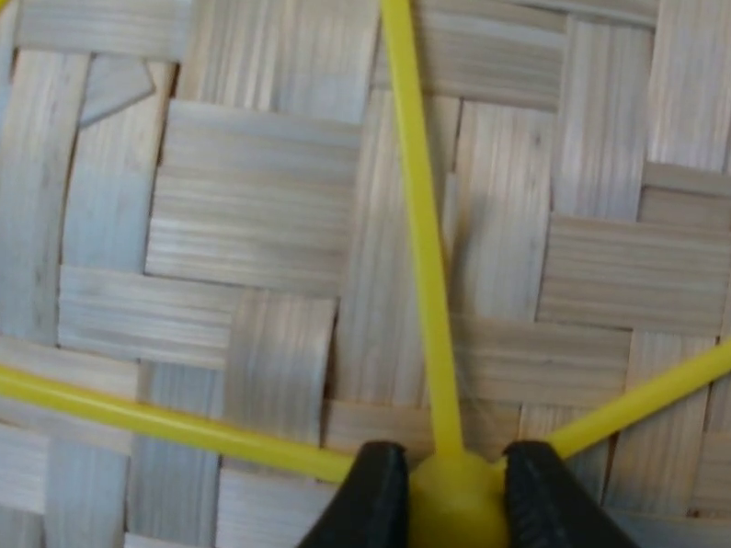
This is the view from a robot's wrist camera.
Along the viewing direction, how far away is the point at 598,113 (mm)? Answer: The camera is 130 mm from the point at 598,113.
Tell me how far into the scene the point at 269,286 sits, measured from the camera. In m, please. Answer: The depth is 0.133 m.
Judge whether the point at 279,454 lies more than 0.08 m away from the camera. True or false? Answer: True.
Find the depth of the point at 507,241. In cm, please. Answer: Around 13.1 cm.
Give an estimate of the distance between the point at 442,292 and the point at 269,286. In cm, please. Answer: Estimated: 2.7 cm.
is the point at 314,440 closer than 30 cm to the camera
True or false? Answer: True.
